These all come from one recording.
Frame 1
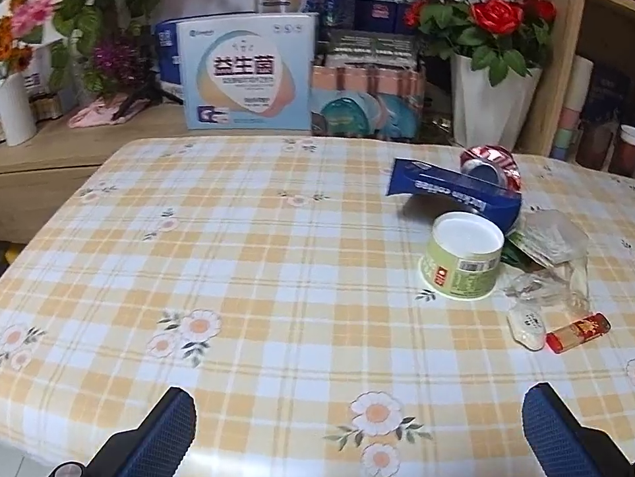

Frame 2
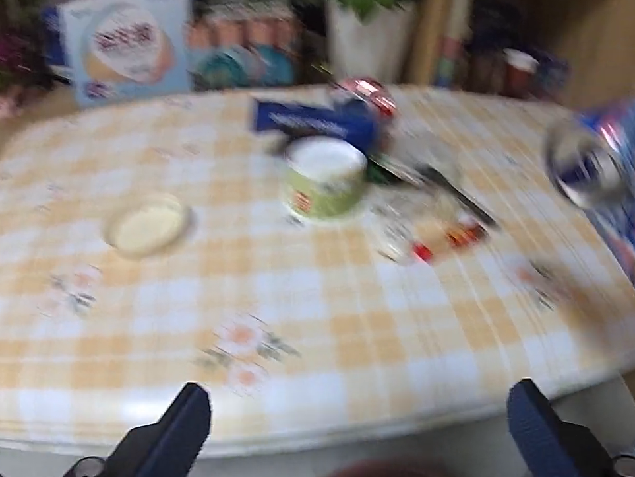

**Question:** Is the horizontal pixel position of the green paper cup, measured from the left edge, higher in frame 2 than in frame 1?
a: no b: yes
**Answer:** a

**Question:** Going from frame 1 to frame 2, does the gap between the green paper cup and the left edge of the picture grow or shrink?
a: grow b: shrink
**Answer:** b

